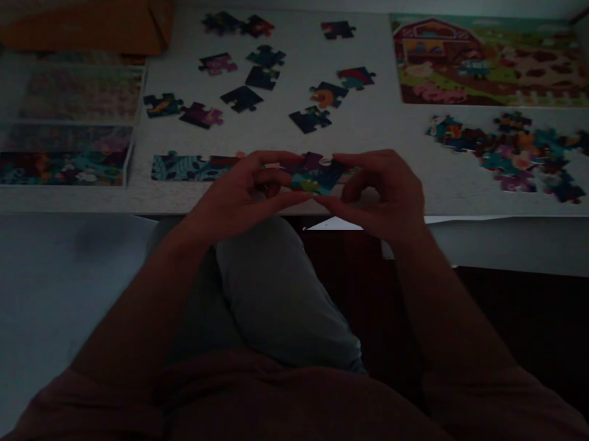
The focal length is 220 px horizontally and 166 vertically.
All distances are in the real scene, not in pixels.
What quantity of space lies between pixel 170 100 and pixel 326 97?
22.0 cm

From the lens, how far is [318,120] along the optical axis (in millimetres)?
314

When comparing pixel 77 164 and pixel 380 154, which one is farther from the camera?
pixel 77 164

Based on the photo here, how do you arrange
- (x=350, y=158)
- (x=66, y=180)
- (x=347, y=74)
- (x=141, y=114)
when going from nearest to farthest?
(x=350, y=158) < (x=66, y=180) < (x=141, y=114) < (x=347, y=74)

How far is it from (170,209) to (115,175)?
0.088 m

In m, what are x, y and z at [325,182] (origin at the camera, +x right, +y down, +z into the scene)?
(0.031, -0.051, 0.227)

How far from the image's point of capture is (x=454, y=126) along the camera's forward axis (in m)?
0.331

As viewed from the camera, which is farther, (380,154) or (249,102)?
(249,102)

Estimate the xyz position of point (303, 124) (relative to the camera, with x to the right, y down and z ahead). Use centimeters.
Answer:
(1.2, -17.9, 31.0)

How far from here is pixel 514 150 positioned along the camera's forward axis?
32.5 cm

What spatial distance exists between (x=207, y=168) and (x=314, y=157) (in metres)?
0.146

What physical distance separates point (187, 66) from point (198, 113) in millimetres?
105

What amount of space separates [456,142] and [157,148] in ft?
1.351

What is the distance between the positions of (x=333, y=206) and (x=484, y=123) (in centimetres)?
30.6

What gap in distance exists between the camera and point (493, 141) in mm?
336

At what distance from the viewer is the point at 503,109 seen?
0.350 m

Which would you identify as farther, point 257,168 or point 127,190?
point 127,190

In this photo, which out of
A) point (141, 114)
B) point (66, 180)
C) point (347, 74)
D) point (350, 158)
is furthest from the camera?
point (347, 74)

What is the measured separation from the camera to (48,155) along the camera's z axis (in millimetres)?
250

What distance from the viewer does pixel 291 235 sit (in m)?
0.382

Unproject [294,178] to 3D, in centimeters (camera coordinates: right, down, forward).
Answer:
(-0.1, -5.8, 23.0)

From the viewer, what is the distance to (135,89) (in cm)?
28.5

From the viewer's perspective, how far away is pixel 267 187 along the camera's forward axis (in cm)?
25.1
